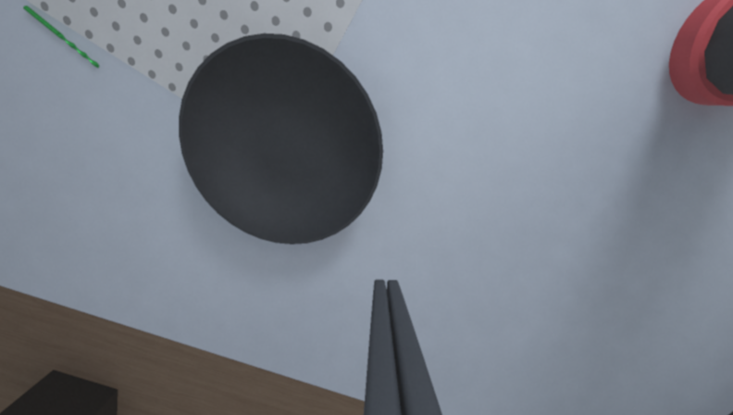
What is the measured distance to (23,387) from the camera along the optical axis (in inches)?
69.79

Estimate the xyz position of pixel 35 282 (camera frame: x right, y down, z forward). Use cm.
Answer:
(-42.3, 9.5, 36.9)

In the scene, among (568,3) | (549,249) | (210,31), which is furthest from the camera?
(549,249)

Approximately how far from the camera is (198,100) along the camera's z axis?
24.2 centimetres

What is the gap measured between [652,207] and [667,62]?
0.129m

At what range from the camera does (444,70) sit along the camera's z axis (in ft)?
0.823

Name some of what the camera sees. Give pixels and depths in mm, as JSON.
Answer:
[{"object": "bowl", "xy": [280, 138], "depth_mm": 277}]

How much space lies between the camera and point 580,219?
0.289 metres

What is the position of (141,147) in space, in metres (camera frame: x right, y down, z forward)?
(-0.229, -0.061, 0.295)

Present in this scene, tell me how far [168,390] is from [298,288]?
1973mm

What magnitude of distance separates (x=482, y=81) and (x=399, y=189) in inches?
4.72

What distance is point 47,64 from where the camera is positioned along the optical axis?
0.272m

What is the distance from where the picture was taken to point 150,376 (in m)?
1.653

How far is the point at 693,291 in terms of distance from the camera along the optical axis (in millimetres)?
308

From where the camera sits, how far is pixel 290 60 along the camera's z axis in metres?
0.237

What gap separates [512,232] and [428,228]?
0.281 ft

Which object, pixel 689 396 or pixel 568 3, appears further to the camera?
pixel 689 396

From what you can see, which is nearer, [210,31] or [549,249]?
[210,31]
